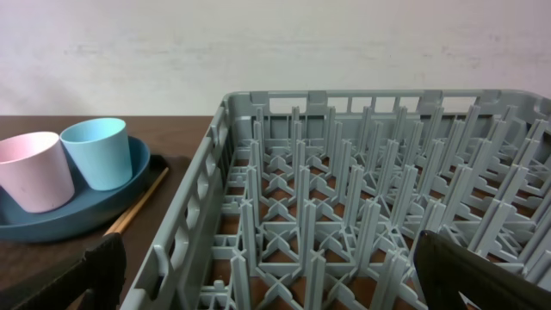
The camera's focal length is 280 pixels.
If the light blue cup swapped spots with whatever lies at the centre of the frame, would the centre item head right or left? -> Left
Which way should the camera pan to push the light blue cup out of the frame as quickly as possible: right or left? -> Right
